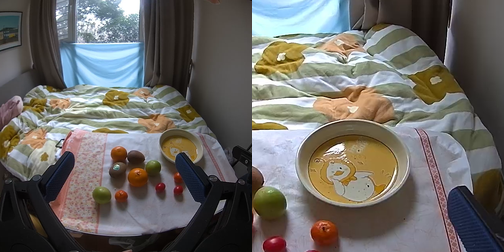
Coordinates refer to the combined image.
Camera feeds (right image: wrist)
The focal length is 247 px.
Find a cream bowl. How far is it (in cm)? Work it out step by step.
Pixel: (303, 165)
Edge pixels: (295, 164), (409, 164)
Size in pixels = 409 − 295 = 114 px
Actual size ≈ 19.4 cm
Distance from the camera = focal length × actual size ÷ size in pixels = 247 × 19.4 ÷ 114 = 42.0 cm
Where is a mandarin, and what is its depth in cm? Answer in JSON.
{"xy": [324, 231], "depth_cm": 31.6}
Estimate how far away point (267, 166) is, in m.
0.443
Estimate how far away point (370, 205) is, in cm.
34.5
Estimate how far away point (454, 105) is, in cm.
77.8
